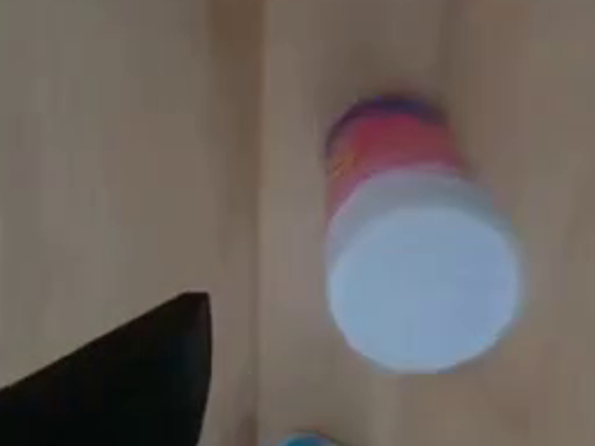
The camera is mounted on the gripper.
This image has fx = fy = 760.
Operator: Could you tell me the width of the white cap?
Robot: Maybe 3.7 centimetres.
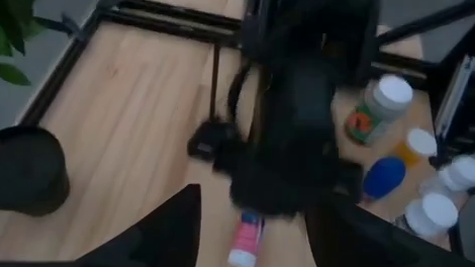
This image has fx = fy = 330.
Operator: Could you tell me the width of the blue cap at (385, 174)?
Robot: Maybe 3.9 centimetres.
